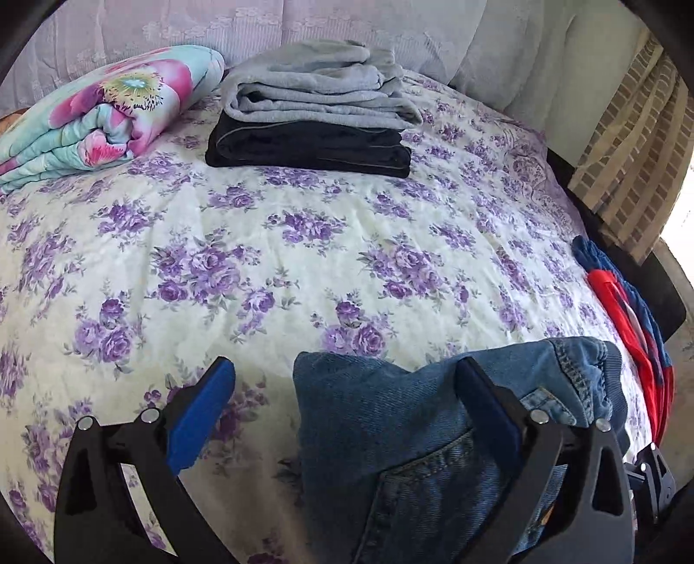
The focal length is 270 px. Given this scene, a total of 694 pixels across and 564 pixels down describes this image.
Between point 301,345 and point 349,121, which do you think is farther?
point 349,121

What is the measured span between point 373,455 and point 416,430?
19mm

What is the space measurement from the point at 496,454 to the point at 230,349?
137 mm

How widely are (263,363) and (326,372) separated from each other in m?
0.055

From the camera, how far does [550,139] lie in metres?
0.646

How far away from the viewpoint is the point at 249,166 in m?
0.278

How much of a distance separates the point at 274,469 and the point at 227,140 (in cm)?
30.2

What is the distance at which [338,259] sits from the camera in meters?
0.210

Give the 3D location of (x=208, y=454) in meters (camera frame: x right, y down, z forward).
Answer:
(-0.065, 0.081, 0.097)

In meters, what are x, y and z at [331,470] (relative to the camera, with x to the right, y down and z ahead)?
(-0.004, 0.067, 0.080)

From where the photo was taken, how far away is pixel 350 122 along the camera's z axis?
27.8cm

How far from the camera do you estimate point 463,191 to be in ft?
1.284

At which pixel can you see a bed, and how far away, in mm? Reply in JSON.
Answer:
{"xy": [303, 243], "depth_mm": 212}

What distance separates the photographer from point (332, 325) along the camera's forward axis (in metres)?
0.169

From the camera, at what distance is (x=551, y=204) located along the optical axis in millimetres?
564

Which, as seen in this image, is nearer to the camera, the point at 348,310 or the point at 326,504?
the point at 326,504

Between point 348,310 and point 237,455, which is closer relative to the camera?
point 237,455

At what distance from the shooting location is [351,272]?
20.5 centimetres
